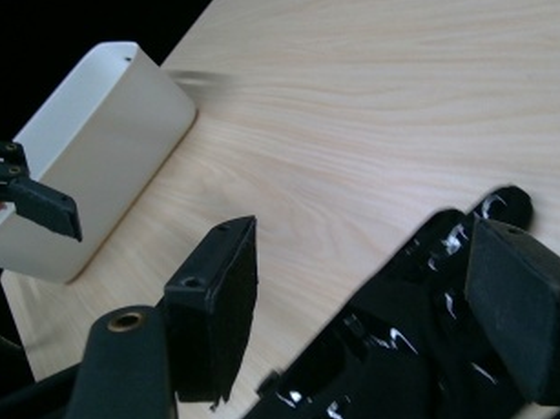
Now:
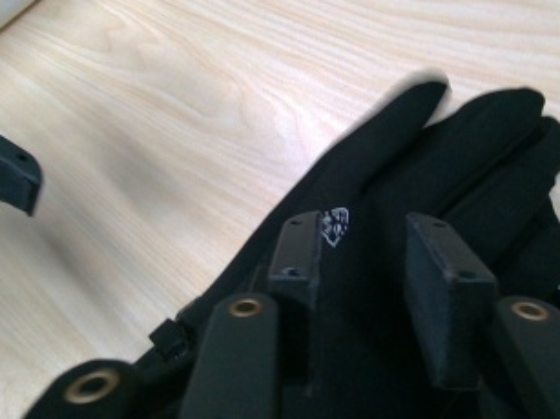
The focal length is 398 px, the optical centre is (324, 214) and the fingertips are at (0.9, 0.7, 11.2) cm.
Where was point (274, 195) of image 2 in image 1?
[319, 287]
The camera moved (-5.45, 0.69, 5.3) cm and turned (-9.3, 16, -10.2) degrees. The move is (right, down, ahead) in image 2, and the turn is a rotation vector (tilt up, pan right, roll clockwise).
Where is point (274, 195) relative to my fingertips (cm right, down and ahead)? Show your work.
Match in image 1: (319, 287)
Lens distortion: small
With the camera's turn undone = (319, 287) rotated by (9.3, -16, 10.2) degrees = (198, 211)
Shift in x = 198 - 274 = -76 px
Pixels from centre = 198 - 324 = -126 px
Depth = (focal length * move right - pixels from centre * move ahead) / shift = (398 * (-5.45) - (-126) * 5.3) / (-76) = (-2169.1 - (-667.8)) / (-76) = -1501.3 / (-76) = 19.8 cm
Right of the camera = (x - centre x) * depth / focal length = (274 - 324) * 19.8 / 398 = -2.5 cm
Down from the camera = (y - centre y) * depth / focal length = (195 - 214) * 19.8 / 398 = -0.9 cm
Offset = (right, down, depth) - fingertips = (-2.5, -0.9, 19.8) - (0.9, 0.7, 11.2) = (-3.4, -1.6, 8.6) cm
If I closed now, would that point be between the fingertips? no
